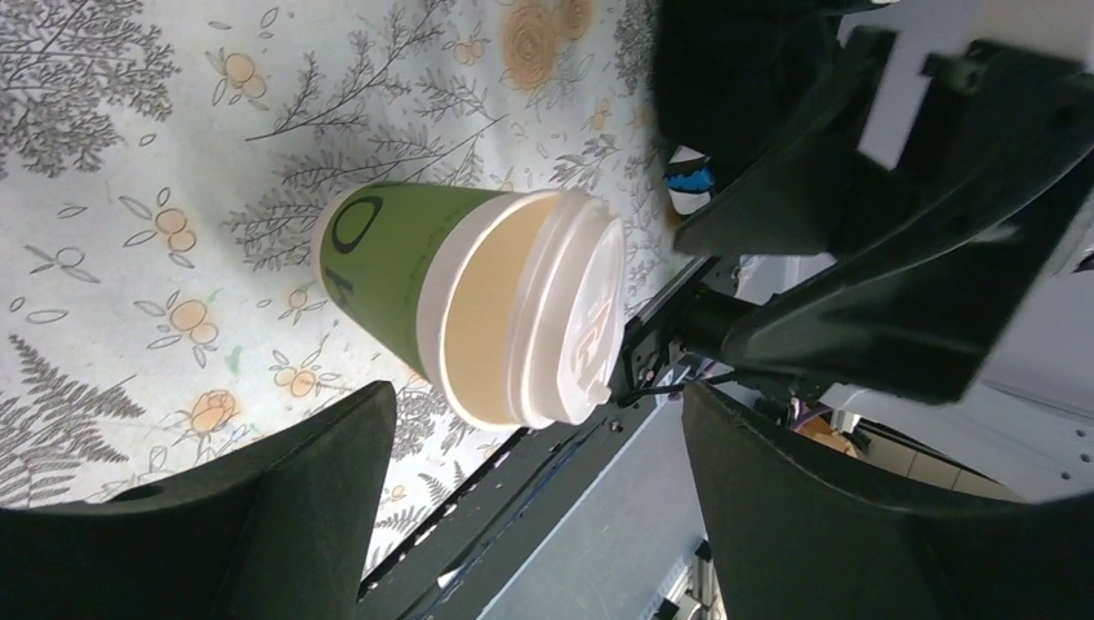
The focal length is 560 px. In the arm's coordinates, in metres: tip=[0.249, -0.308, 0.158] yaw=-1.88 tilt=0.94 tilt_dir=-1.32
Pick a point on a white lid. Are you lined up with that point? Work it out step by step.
White lid: at (568, 319)
Going straight down, the gripper lands at: (451, 343)
Gap right in the picture ~ 0.027 m
Gap up in the picture ~ 0.007 m
Picture right, in the arm's axes = (cos(yaw), sin(yaw)) = (cos(-1.88), sin(-1.88)) = (-0.304, -0.953)
Picture up, in the arm's axes = (-sin(yaw), cos(yaw)) = (0.953, -0.304)
Move = gap right * picture right + gap up * picture up = 0.027 * (-0.304, -0.953) + 0.007 * (0.953, -0.304) = (-0.002, -0.028) m
Target = tip + move = (0.249, -0.308) + (-0.002, -0.028) = (0.247, -0.336) m
Distance to move = sqrt((-0.002)**2 + (-0.028)**2) = 0.028 m
Lined up (within 0.02 m)? 0.028 >= 0.02, so no
